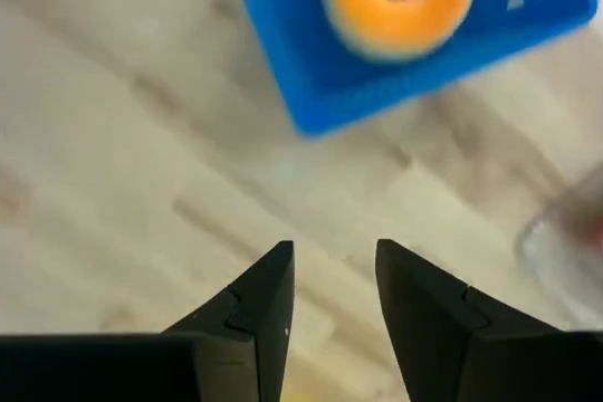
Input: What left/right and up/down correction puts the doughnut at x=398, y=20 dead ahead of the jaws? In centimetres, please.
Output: right by 3.7 centimeters / up by 7.8 centimeters
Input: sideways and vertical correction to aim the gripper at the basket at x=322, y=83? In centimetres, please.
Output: left by 0.2 centimeters / up by 4.4 centimeters
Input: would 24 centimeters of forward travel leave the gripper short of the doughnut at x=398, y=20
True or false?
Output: false
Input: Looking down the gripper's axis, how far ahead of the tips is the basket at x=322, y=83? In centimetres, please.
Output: 14.6 centimeters
